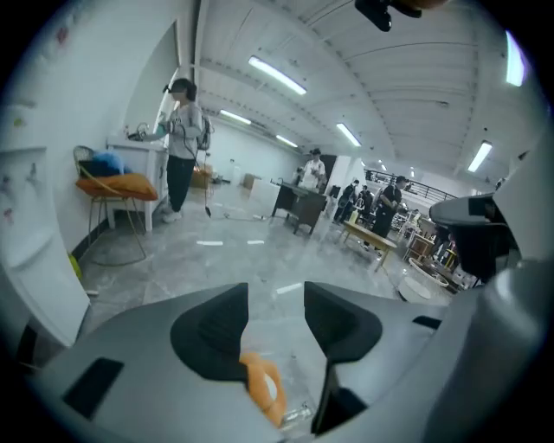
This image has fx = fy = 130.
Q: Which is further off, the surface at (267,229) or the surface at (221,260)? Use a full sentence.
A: As for the surface at (267,229) and the surface at (221,260), the farther away is the surface at (267,229).
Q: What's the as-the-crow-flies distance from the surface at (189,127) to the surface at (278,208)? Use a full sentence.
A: The Euclidean distance from the surface at (189,127) to the surface at (278,208) measures 7.2 ft.
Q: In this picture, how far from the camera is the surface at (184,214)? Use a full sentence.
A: The distance from the camera to the surface at (184,214) is 5.6 ft.
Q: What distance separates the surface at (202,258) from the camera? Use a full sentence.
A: The camera is separated from the surface at (202,258) by 3.4 ft.
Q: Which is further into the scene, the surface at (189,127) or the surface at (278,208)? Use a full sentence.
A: Between the surface at (189,127) and the surface at (278,208), the one lying at greater depth is the surface at (278,208).
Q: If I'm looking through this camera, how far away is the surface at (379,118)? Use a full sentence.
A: As far as I can tell, the surface at (379,118) is 7.2 ft from the camera.
